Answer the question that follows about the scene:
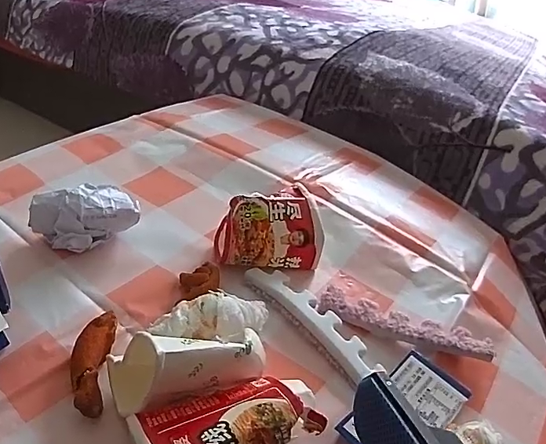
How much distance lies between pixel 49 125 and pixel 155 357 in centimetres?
111.6

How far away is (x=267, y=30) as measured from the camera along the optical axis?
77.3 cm

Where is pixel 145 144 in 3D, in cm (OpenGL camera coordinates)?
(-14.7, 9.2, -54.9)

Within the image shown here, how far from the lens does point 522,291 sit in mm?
475

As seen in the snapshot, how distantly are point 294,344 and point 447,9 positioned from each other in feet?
5.485

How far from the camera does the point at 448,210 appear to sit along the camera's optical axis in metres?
0.549

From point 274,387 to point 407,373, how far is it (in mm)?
110

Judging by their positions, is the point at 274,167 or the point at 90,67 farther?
the point at 90,67

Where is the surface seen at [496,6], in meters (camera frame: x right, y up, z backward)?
(1.272, 1.144, -2.242)

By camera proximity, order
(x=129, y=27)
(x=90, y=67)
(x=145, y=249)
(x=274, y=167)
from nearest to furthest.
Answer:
(x=145, y=249), (x=274, y=167), (x=129, y=27), (x=90, y=67)

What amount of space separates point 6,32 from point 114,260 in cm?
102.0

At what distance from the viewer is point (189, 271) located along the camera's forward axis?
390mm

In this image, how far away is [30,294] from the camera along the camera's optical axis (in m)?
0.336

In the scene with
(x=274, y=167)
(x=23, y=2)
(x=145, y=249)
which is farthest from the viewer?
(x=23, y=2)

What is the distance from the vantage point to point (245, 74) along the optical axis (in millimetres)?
738

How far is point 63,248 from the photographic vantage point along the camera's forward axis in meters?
0.376

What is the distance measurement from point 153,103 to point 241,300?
61.5 cm

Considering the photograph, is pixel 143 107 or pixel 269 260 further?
pixel 143 107

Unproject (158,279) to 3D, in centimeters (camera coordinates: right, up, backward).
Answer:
(-9.1, -4.6, -37.8)

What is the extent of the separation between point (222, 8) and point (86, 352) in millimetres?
765

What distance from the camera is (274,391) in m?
0.253

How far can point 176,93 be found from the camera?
32.04 inches

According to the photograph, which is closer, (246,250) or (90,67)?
(246,250)
